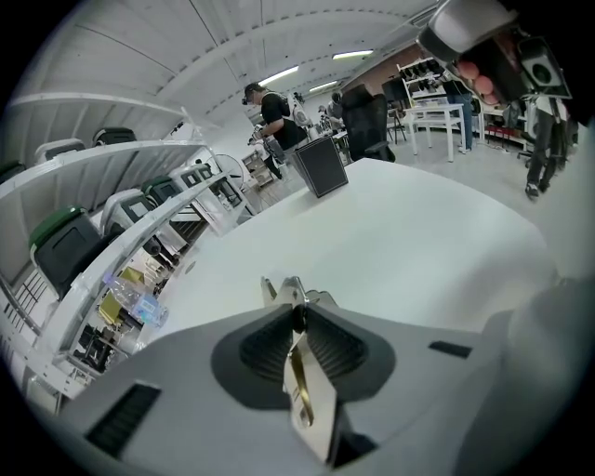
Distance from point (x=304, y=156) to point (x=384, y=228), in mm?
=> About 211 mm.
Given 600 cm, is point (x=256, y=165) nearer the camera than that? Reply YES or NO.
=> YES
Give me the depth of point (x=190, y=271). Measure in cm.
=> It's about 40.6 cm away.
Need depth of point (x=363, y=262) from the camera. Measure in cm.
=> It's roughly 15.5 cm from the lens.
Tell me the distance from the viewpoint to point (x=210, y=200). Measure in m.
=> About 1.631 m from the camera.
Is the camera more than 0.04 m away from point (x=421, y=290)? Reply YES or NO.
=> YES
